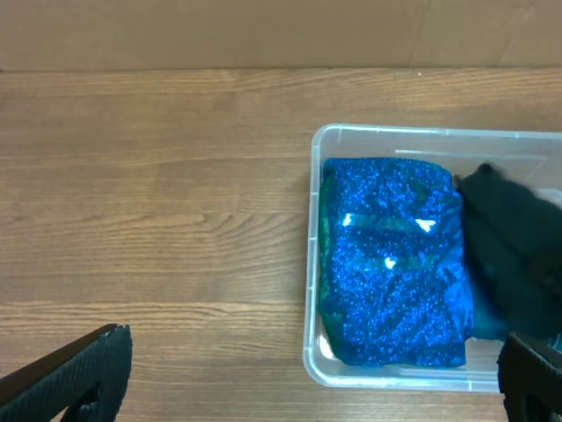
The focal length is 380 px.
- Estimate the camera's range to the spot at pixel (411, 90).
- about 603 millimeters
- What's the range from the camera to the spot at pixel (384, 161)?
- about 418 millimeters
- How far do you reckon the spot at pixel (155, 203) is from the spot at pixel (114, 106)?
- about 188 millimeters
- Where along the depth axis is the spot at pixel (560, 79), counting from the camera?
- about 591 millimeters
